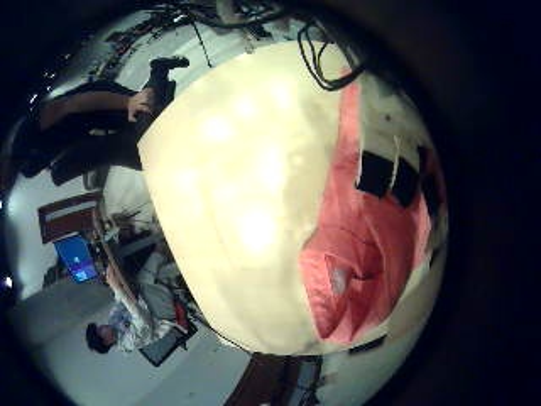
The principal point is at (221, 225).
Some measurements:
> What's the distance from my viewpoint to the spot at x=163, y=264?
About 103.2 cm from the camera.
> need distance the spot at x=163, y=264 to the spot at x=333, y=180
Somewhere around 119.5 cm.
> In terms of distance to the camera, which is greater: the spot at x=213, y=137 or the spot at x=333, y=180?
The spot at x=213, y=137 sits farther back.
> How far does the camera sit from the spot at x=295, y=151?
Depth: 14.0 cm.
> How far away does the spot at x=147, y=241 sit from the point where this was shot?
It's roughly 97.5 cm from the lens.
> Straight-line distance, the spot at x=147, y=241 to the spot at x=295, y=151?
Best guess: 112.7 cm.
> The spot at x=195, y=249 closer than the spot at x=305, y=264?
no
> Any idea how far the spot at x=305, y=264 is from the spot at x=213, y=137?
Around 24.7 cm.
